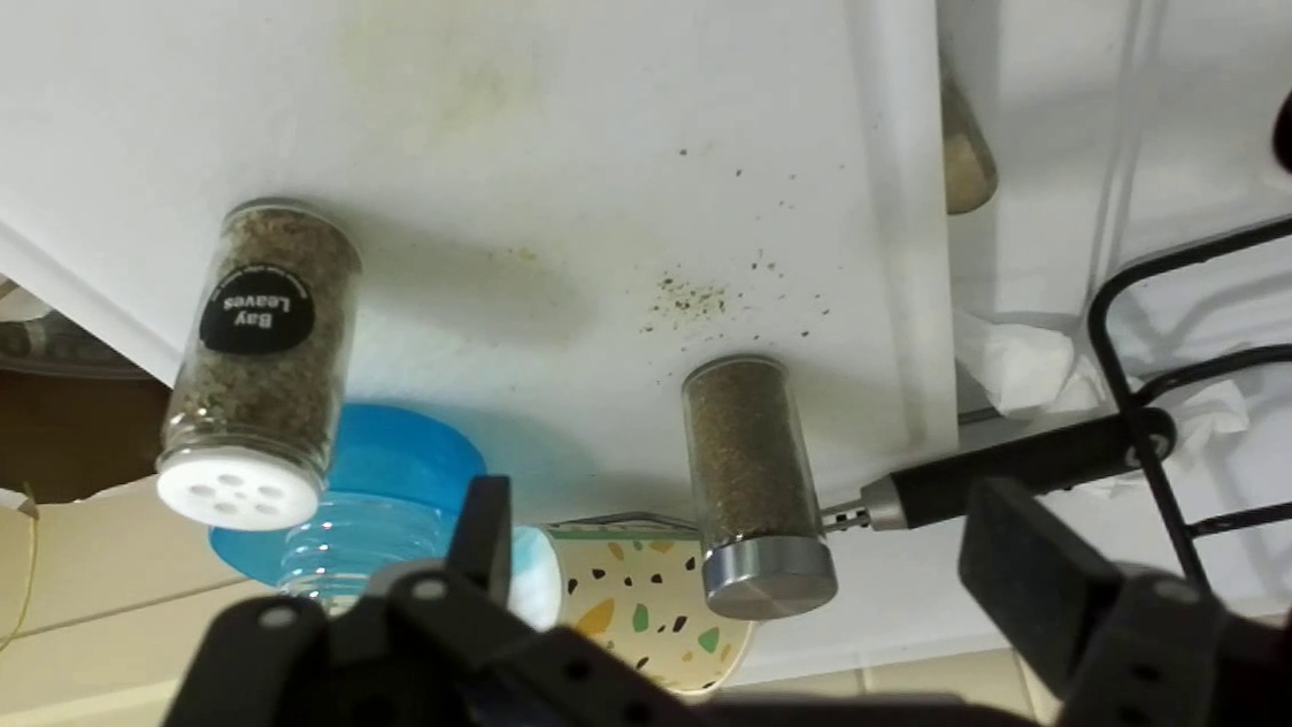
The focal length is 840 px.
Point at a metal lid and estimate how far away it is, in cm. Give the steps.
Position in the image: (770, 578)
Opposite edges: (704, 587), (834, 567)
Apparent span = sqrt((834 - 704)^2 + (587 - 567)^2) = 132 px
Actual span: about 4.3 cm
Distance = focal length * actual span / apparent span = 840 * 4.3 / 132 = 27.4 cm
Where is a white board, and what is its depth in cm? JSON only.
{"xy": [547, 148], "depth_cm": 23.5}
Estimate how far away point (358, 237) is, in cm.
26.1
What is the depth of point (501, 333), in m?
0.302
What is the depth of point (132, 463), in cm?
58.5
